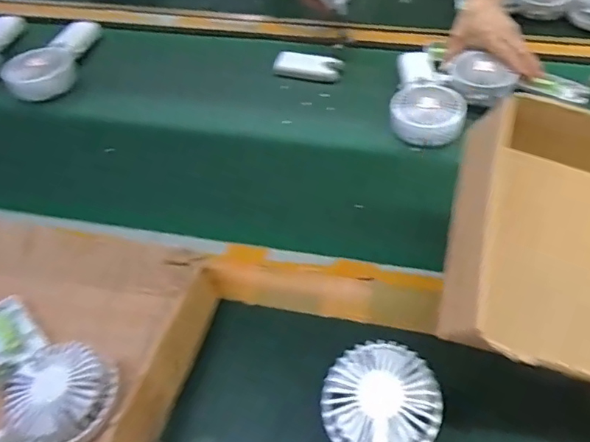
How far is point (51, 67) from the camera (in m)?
0.832
